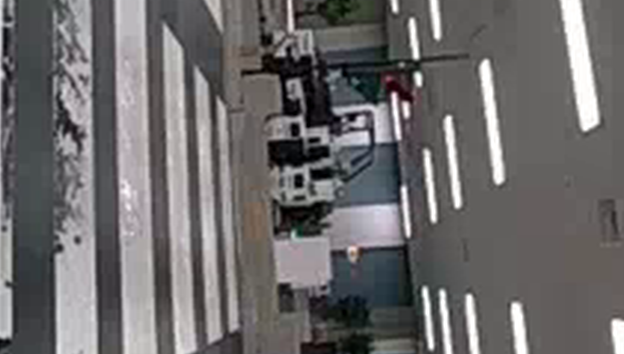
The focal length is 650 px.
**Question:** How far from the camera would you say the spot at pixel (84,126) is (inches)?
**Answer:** 108.0 inches

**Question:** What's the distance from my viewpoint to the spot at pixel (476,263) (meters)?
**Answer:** 8.105 meters

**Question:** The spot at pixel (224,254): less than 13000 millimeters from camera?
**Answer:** yes

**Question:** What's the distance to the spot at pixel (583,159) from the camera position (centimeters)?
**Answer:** 444.0 centimeters

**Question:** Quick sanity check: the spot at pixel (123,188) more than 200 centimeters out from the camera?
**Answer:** yes

